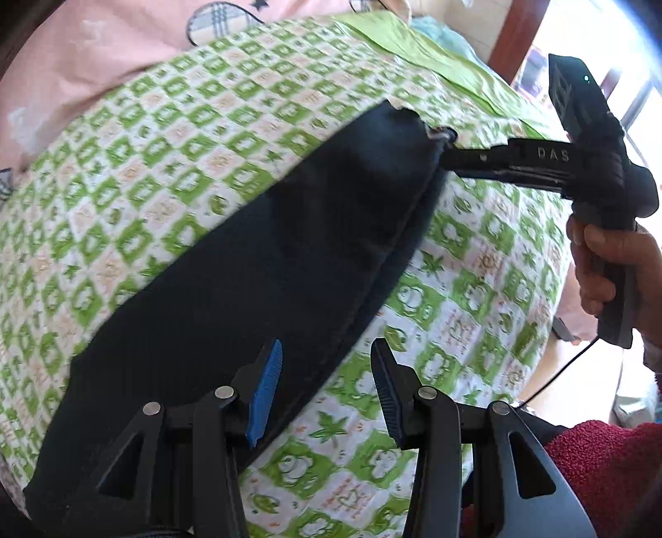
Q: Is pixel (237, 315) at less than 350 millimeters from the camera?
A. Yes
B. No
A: A
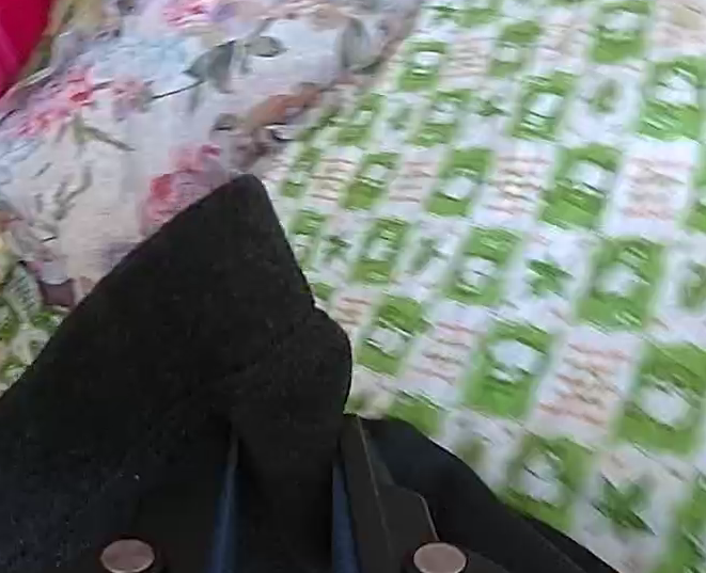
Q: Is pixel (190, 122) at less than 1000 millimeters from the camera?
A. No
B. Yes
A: B
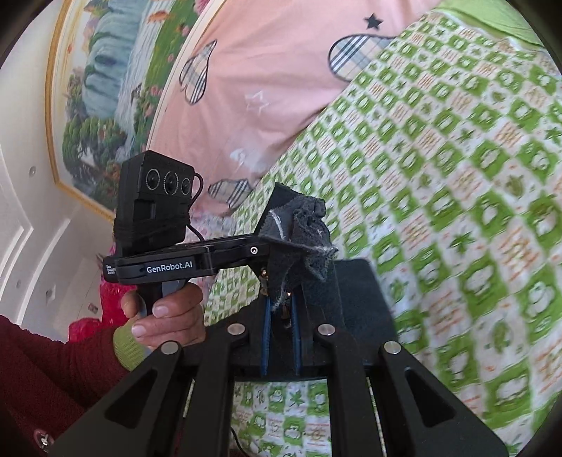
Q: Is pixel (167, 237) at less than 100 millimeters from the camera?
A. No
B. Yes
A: A
